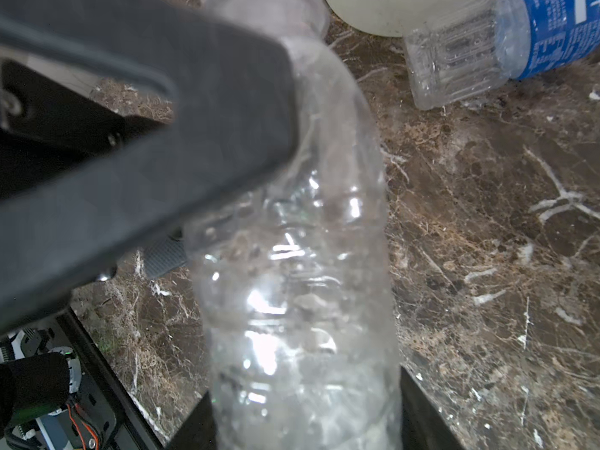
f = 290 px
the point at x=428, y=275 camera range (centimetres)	22.8
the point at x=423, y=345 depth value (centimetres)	22.3
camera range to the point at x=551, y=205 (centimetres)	20.2
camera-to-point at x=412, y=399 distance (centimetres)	7.4
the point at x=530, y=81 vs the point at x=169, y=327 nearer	point at x=530, y=81
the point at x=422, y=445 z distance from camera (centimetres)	6.2
